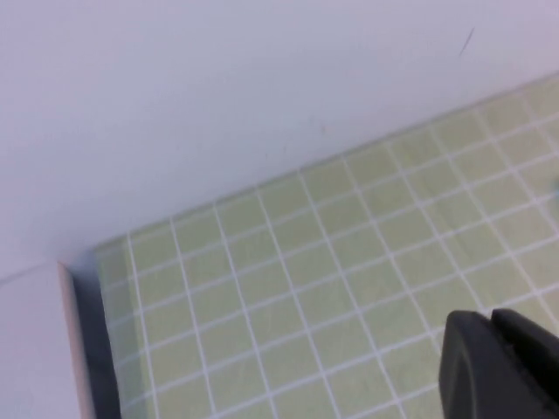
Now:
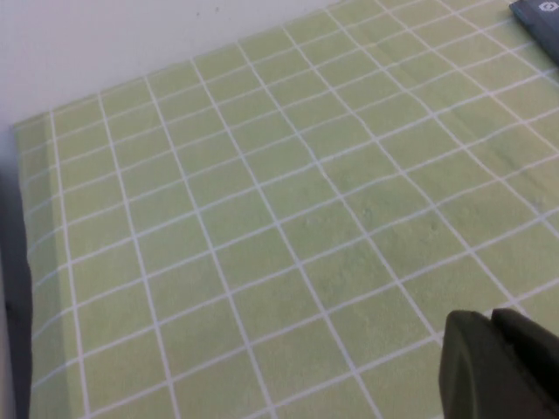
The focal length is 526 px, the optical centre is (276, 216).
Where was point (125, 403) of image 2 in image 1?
out of view
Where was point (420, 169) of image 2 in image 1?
hidden
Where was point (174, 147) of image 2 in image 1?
[234, 272]
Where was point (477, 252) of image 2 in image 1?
out of view
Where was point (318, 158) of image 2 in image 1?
[359, 306]
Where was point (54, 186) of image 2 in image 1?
[131, 300]
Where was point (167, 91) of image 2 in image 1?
[225, 200]
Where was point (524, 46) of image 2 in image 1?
out of view
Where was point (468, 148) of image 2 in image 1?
hidden
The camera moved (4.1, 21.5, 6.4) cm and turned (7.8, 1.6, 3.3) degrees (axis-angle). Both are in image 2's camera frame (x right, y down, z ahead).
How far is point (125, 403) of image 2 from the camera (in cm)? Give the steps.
Same point in image 1: out of view, so can't triangulate
Estimated depth ≈ 34.2 cm
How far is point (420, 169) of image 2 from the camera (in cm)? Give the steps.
Same point in image 1: hidden, so can't triangulate
Estimated depth ≈ 43.6 cm
